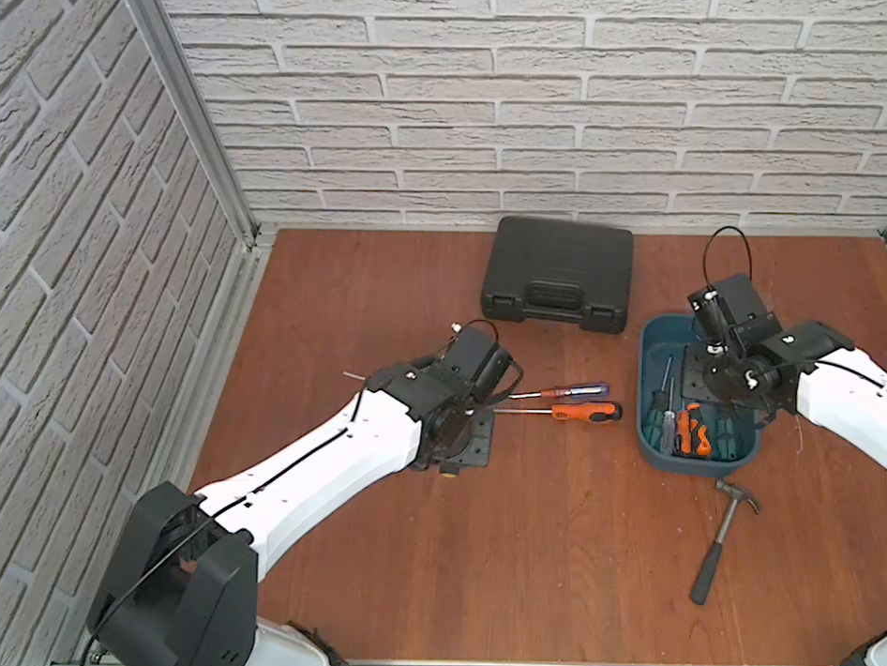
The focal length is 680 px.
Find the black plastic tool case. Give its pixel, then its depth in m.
(523, 251), 1.164 m
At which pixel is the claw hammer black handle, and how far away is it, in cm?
(702, 586), 84.4 cm
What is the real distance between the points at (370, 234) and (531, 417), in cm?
47.5
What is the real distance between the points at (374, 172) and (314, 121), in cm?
12.9
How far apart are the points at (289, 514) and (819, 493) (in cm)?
72.9
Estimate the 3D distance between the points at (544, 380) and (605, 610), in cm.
34.0
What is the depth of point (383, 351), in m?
1.064
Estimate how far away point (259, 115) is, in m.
1.085
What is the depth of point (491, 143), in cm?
112.9
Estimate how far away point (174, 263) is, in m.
1.037
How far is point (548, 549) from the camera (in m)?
0.873
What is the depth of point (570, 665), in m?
0.803
